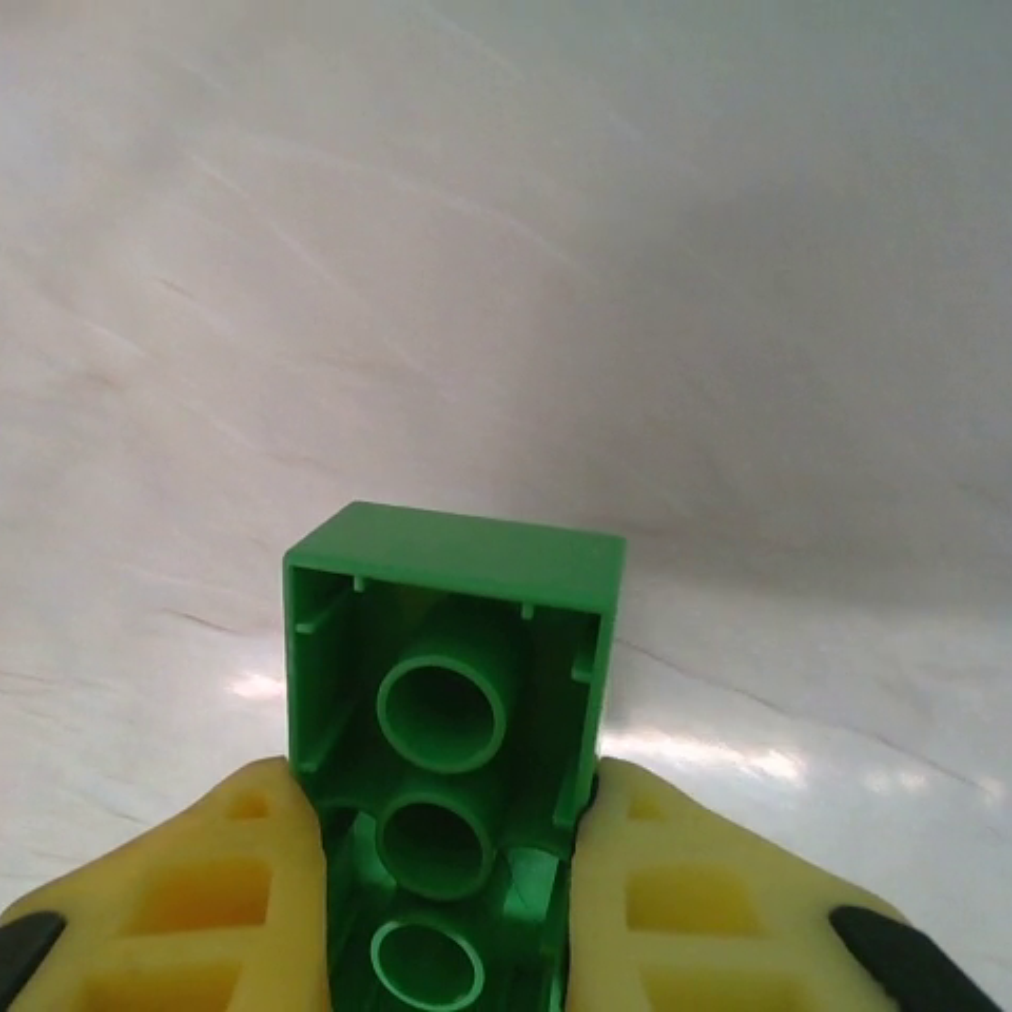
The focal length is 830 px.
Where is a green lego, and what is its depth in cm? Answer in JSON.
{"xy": [448, 637], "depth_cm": 7.9}
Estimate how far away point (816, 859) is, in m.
0.127
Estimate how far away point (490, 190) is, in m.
0.119
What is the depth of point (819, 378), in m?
0.111
